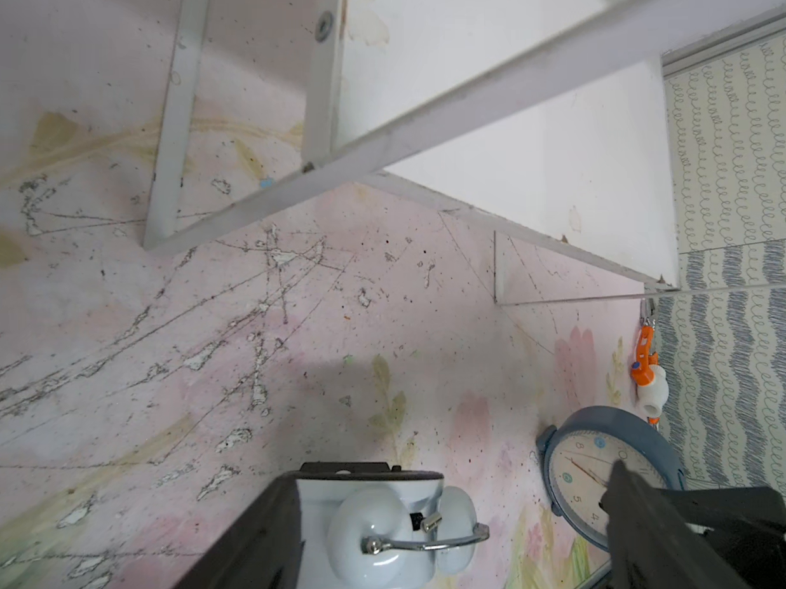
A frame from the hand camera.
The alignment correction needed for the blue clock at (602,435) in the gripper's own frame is 13 centimeters to the right and 22 centimeters down.
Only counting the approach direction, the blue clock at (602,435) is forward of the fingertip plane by 22 centimeters.
